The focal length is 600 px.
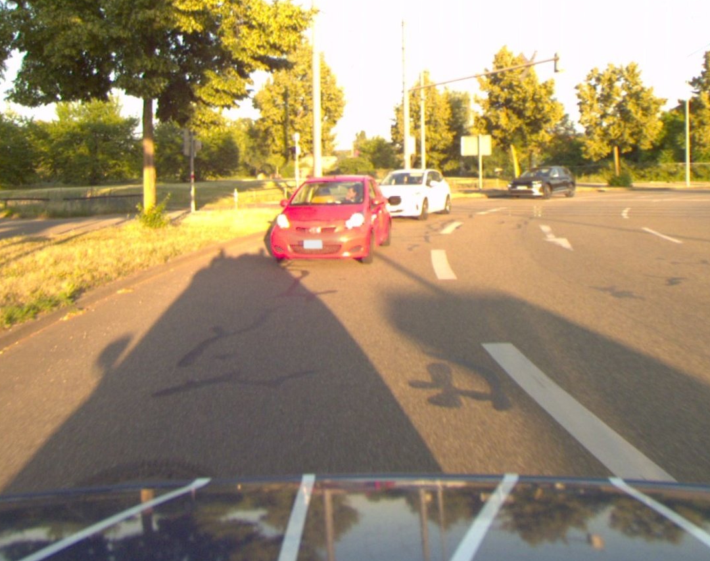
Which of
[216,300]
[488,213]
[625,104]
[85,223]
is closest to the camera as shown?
[216,300]

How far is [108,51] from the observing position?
10987 millimetres

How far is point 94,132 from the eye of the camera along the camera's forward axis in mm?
54051

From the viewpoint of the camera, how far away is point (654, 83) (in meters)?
40.2

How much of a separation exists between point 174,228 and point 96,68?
5186mm

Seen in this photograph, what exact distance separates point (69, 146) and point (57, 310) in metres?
54.6

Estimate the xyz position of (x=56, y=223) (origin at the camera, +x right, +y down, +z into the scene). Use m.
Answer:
(-9.82, -1.84, 18.83)

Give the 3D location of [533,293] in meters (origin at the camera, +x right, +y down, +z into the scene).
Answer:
(2.33, 0.12, 8.29)

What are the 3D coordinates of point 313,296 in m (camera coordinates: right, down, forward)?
(-0.59, 0.19, 8.33)

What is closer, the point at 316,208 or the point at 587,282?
the point at 587,282

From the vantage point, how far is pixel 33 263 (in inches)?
409

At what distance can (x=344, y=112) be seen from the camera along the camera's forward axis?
119 feet

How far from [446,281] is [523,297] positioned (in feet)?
4.59

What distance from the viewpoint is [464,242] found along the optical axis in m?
13.5

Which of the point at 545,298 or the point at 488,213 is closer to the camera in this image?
the point at 545,298

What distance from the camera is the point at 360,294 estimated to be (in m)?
8.37

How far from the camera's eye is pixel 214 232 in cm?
1479

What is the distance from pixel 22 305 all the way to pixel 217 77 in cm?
952

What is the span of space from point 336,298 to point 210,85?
845 centimetres

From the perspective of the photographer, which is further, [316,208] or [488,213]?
[488,213]

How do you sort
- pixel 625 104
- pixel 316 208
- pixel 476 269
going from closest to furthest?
pixel 476 269
pixel 316 208
pixel 625 104

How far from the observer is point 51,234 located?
15394 mm

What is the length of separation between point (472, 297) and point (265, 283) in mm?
2962
